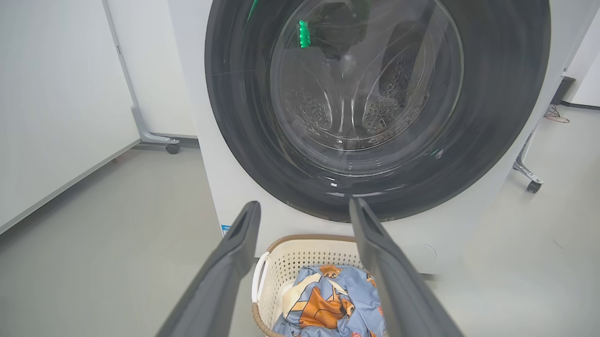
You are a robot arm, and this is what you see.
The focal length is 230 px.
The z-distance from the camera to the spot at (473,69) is 316 mm.
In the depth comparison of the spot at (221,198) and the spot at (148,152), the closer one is the spot at (221,198).
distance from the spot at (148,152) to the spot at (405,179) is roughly 1223 mm
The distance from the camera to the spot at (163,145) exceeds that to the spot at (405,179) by 786 mm.
